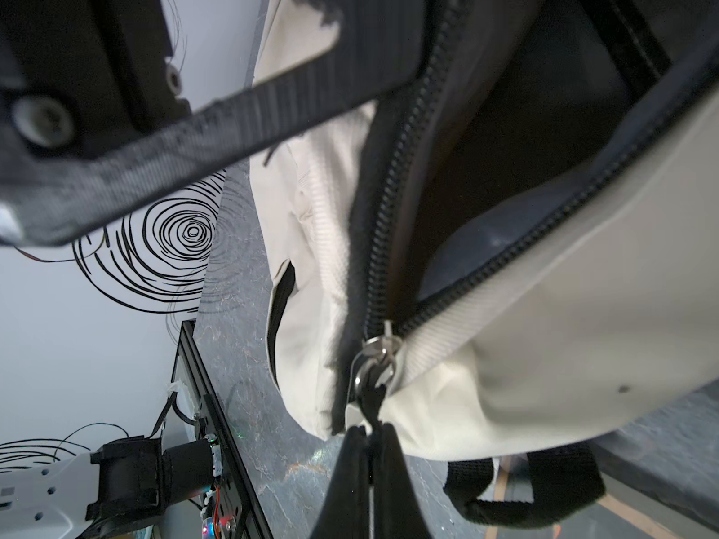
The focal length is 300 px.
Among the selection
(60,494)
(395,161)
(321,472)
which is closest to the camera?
(395,161)

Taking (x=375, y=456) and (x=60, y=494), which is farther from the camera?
(x=60, y=494)

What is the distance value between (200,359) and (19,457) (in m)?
0.371

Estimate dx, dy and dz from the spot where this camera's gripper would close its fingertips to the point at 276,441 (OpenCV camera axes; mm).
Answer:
(-94, 126, 240)

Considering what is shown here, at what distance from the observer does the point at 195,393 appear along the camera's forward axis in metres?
0.554

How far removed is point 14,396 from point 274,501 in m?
0.543

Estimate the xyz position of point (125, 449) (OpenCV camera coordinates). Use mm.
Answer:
(-280, 201, 371)

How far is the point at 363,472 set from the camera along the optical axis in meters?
0.074

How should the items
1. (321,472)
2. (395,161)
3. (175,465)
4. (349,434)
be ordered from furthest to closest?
(175,465), (321,472), (349,434), (395,161)

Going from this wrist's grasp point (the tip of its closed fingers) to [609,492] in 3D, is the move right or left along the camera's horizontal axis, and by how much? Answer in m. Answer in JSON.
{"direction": "right", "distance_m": 0.097}

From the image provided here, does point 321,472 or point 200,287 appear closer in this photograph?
point 321,472

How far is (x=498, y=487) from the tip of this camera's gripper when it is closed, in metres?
0.103

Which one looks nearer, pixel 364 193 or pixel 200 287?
pixel 364 193

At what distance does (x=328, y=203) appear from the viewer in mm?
75

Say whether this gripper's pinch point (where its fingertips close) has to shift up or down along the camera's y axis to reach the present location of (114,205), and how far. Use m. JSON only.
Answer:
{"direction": "up", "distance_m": 0.061}

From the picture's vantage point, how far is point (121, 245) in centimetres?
55.1

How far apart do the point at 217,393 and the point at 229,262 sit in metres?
0.192

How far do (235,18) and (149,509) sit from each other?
686 mm

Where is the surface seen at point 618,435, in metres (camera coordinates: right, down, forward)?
(0.111, 0.066, 0.125)

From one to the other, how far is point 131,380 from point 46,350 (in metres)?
0.149

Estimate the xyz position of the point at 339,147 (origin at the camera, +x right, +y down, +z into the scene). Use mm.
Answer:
(-5, -27, 71)

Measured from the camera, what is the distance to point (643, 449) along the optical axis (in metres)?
0.119

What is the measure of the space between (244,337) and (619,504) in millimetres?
404

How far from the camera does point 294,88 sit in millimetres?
52

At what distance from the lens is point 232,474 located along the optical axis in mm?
387

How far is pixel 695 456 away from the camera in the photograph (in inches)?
4.28

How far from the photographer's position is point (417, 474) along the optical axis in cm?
19.7
